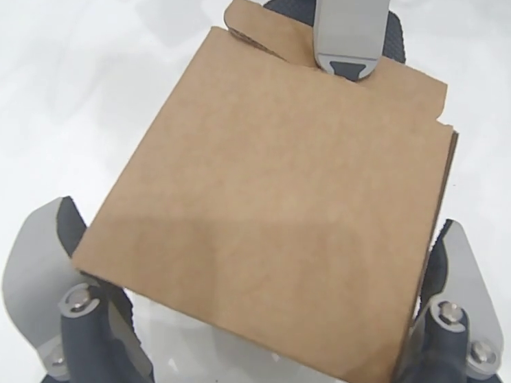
Input: How much is the width of the carton?
[1] 3.4 inches
[2] 5.1 inches
Output: 1
